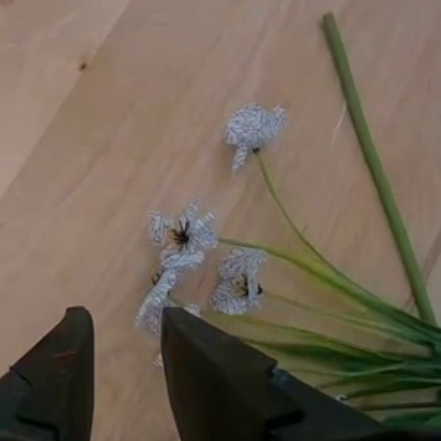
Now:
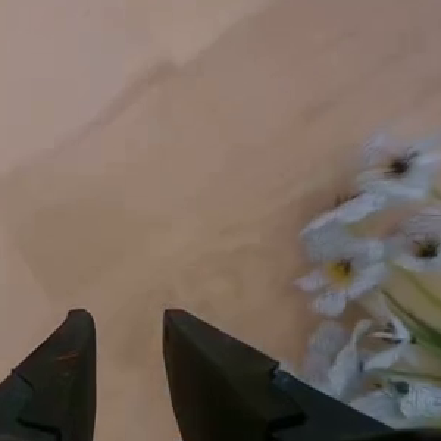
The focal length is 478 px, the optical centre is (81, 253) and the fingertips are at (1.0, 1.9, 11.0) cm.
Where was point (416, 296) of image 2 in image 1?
[255, 328]
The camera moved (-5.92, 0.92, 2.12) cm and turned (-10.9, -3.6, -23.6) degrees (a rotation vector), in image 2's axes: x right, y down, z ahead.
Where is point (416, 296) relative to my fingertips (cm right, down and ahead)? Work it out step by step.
Same point in image 1: (255, 328)
Lens distortion: small
Without the rotation = (255, 328) rotated by (10.9, 3.6, 23.6) degrees = (258, 309)
Parallax in x = 258 - 416 = -158 px
Pixels from centre = 258 - 81 = 177 px
Depth = (focal length * move right - pixels from centre * move ahead) / parallax = (478 * (-5.92) - 177 * 2.12) / (-158) = (-2829.76 - 375.24) / (-158) = -3205 / (-158) = 20.3 cm
Right of the camera ~ 14.4 cm
Down from the camera ~ 1.8 cm
From the fingertips = (right, down, depth) - fingertips = (14.4, 1.8, 20.3) - (1.0, 1.9, 11.0) = (13.4, -0.1, 9.3) cm
Between the fingers? no
